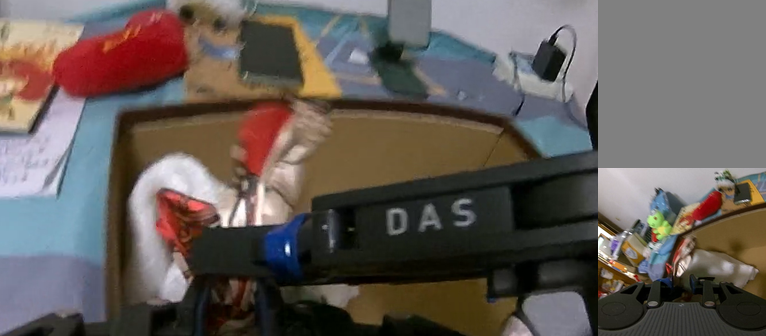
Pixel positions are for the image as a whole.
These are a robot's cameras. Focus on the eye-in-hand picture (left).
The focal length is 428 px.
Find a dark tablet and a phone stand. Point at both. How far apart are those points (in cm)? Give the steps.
Dark tablet: at (269, 51), depth ≈ 50.0 cm
Phone stand: at (402, 28), depth ≈ 50.6 cm
Gap across the image ≈ 18.1 cm
Depth gap = 50.6 - 50.0 = 0.6 cm
Distance = √(gap across the image² + depth gap²) = √(18.1² + 0.6²) = 18.1 cm
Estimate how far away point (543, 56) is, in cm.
56.7
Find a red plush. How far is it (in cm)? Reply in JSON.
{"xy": [121, 51], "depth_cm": 40.6}
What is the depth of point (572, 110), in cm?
58.9
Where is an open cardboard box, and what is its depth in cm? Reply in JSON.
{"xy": [412, 142], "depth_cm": 30.5}
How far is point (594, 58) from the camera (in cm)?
64.8
